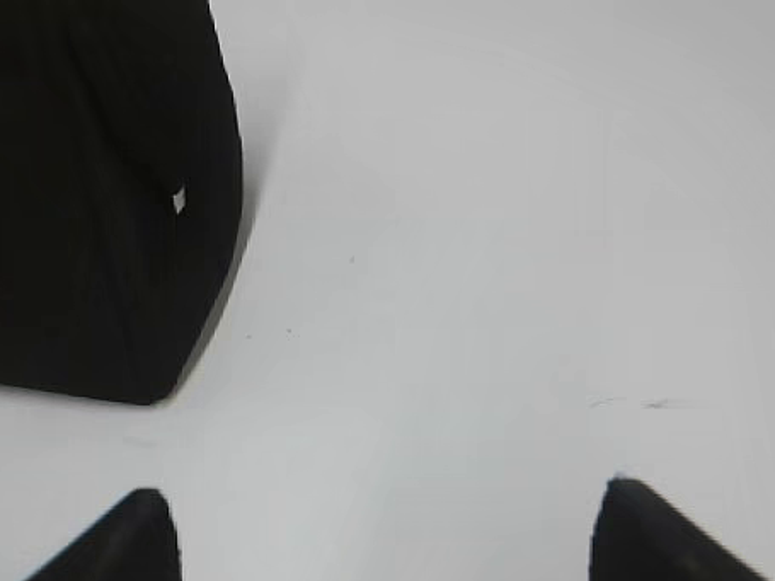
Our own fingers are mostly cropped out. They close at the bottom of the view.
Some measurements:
how far is the black bag at [70, 188] off the gripper centerline, left or right? In millimetres, please.
About 109 millimeters left, I think.
How far does the camera sit from the black bag at [70, 188]? In millimetres, please.
Maybe 297 millimeters.
